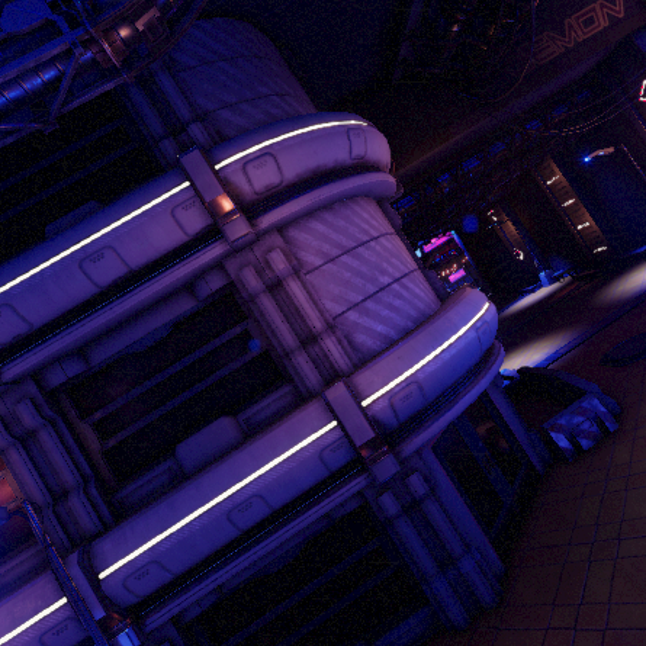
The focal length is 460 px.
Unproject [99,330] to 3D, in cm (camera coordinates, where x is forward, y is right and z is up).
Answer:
(839, -389, -9)

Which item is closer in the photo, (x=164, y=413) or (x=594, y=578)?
(x=594, y=578)

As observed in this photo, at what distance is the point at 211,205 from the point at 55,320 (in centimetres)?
330

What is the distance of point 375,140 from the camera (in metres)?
9.73

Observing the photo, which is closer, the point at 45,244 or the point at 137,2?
the point at 137,2

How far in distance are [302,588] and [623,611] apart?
5.12 m

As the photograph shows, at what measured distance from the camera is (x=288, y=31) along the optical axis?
11576 millimetres

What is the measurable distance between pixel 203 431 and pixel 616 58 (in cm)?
2225

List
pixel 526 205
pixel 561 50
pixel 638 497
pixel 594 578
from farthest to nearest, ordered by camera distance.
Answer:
pixel 526 205, pixel 561 50, pixel 638 497, pixel 594 578

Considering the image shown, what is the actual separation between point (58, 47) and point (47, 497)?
7111mm

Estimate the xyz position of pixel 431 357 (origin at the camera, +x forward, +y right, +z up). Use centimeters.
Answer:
(811, 193, -59)

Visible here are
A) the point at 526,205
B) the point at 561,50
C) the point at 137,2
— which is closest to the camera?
the point at 137,2

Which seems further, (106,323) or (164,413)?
(164,413)

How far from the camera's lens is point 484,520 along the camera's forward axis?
30.4 feet

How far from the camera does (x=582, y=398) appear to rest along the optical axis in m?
11.2

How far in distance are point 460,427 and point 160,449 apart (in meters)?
6.03

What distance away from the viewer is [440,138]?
16.7 meters

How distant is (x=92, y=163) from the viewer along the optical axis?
9.13 m

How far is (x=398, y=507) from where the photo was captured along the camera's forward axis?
8306mm

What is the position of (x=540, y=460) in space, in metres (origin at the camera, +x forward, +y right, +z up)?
(11.16, 5.27, -3.28)

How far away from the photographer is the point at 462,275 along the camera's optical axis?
220 ft

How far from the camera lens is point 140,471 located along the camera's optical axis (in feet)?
29.0

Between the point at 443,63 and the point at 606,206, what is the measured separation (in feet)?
54.5
